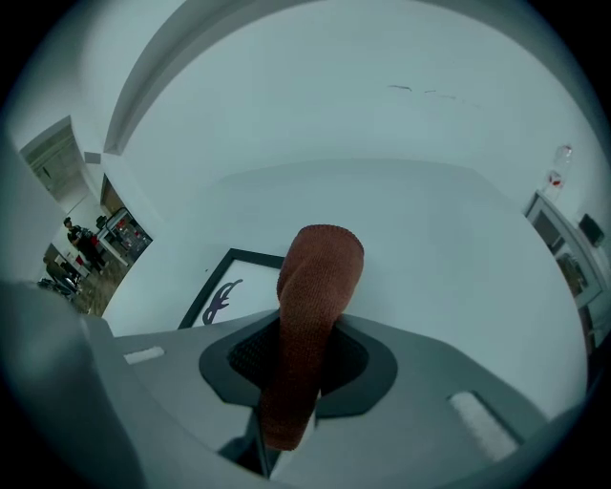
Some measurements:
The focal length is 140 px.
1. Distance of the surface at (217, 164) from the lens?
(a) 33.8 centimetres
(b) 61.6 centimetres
(b)
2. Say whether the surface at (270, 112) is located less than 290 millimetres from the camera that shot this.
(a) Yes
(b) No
(b)
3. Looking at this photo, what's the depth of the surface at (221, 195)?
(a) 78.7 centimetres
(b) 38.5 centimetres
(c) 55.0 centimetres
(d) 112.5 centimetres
(b)
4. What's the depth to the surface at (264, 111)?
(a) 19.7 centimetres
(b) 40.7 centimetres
(b)
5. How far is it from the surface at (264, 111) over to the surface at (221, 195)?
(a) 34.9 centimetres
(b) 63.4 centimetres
(a)
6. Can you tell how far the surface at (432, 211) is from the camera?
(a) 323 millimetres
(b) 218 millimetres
(b)
